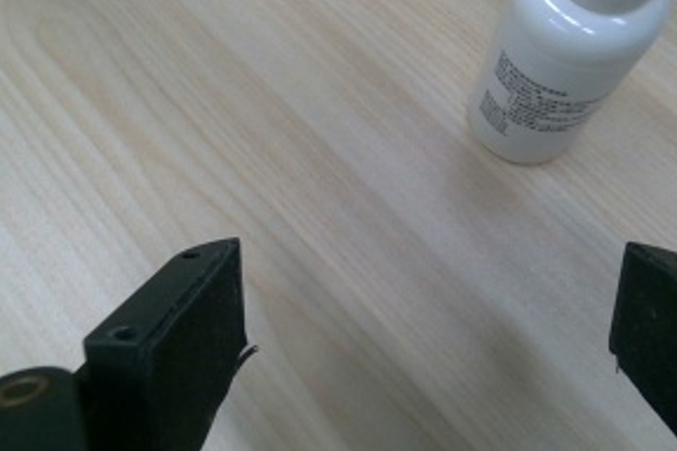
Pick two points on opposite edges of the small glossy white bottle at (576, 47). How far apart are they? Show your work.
Actual size ≈ 2.8 cm
Endpoints: (500, 22), (634, 67)
Size in the image = √((634 − 500)² + (67 − 22)²) = 141 px
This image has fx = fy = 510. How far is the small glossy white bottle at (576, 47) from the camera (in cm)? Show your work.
Distance from the camera = focal length × actual size ÷ size in the image = 510 × 2.8 ÷ 141 = 10.1 cm
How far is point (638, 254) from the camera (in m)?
0.086
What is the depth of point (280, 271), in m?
0.131
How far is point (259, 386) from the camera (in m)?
0.123
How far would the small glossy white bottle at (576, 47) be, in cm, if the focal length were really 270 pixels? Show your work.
Distance from the camera = focal length × actual size ÷ size in the image = 270 × 2.8 ÷ 141 = 5.4 cm
